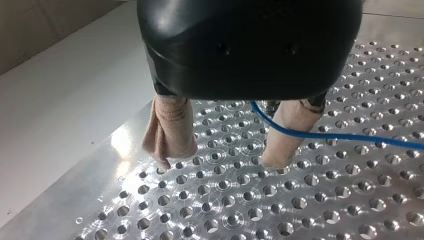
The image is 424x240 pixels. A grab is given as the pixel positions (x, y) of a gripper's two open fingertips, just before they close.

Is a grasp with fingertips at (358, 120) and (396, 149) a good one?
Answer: No

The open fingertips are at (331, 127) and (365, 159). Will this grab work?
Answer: Yes

